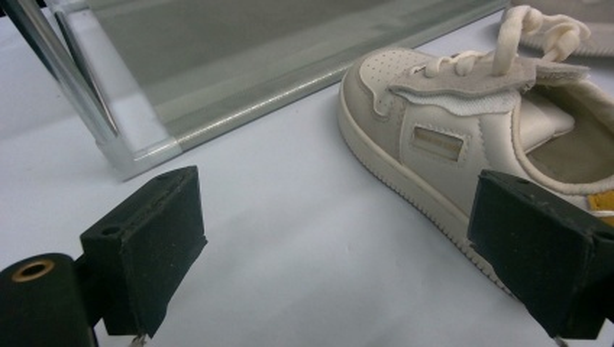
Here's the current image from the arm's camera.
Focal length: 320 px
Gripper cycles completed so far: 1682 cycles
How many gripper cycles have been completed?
The gripper has completed 1682 cycles.
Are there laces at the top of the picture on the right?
Yes, there are pale laces there.
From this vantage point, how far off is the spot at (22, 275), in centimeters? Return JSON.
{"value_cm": 6.0}
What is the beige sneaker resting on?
The beige sneaker is resting on a white surface.
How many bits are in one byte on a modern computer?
Eight bits
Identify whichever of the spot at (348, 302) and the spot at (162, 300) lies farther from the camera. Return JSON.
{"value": "spot at (348, 302)"}
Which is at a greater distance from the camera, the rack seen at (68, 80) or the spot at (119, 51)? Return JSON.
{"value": "spot at (119, 51)"}
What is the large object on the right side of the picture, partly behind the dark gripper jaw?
It is a beige sneaker.
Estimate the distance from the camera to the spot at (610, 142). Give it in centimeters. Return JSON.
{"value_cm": 12.0}
